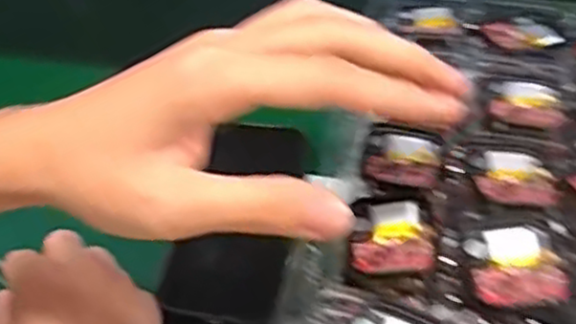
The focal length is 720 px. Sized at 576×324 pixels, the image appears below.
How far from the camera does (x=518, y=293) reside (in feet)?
0.962

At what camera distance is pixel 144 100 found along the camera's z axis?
0.270 meters

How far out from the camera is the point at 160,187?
0.266 metres

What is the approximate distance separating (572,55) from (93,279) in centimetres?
27.9

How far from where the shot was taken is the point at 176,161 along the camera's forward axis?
271mm

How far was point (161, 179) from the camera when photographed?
0.267 m

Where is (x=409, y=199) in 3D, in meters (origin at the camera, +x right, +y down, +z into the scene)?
(0.051, 0.015, 0.321)

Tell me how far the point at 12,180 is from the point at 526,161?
227 millimetres

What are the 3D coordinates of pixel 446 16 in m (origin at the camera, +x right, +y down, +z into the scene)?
(0.091, -0.085, 0.425)

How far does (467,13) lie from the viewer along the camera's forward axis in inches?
16.77

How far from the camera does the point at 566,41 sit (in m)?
0.409

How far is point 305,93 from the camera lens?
10.51 inches

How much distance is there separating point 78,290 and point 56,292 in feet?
0.036

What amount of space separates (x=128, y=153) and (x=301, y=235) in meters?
0.071

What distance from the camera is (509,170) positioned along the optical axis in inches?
13.36

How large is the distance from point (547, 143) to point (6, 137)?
246 millimetres

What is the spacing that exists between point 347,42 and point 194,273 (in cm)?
22.4

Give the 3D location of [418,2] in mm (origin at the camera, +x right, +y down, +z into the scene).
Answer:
(76, -95, 432)
